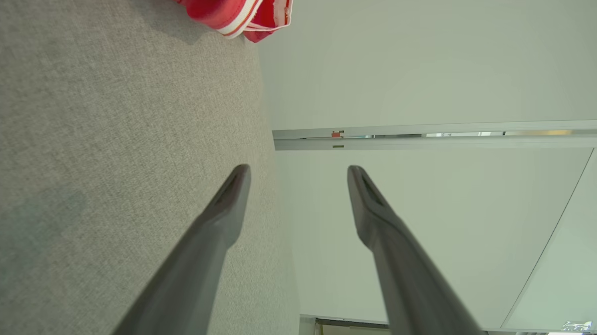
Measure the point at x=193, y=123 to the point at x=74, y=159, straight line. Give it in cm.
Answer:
9.3 cm
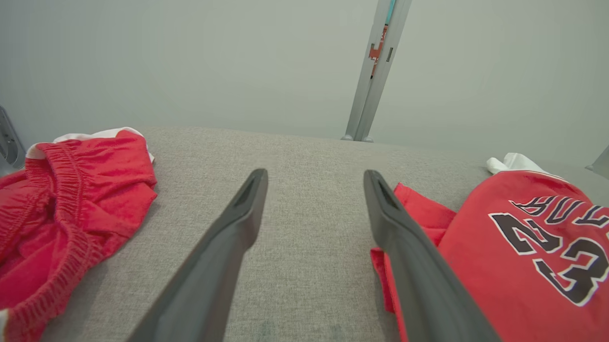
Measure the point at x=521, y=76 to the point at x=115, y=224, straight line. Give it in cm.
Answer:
95.7 cm
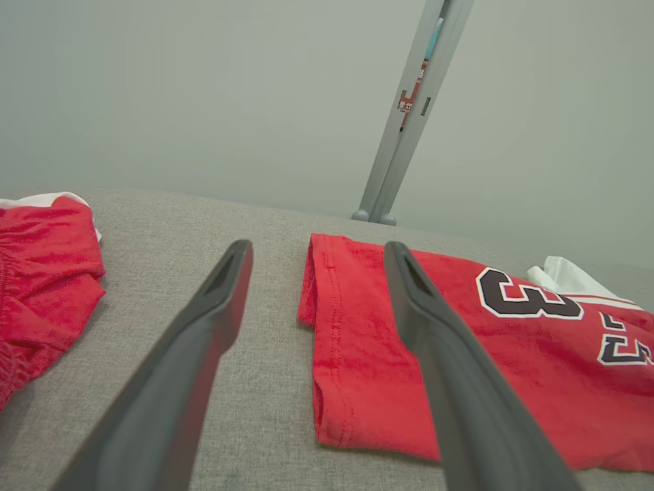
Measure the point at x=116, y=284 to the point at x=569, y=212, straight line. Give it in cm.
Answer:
93.3 cm
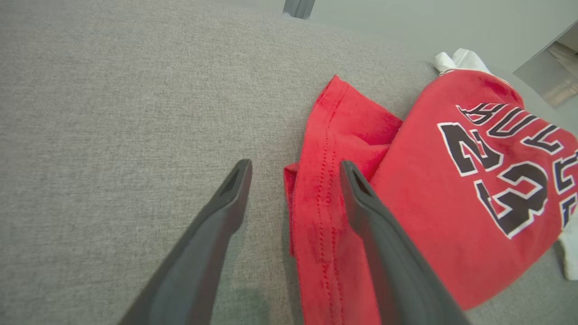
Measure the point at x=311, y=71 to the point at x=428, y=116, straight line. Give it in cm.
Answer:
11.1 cm
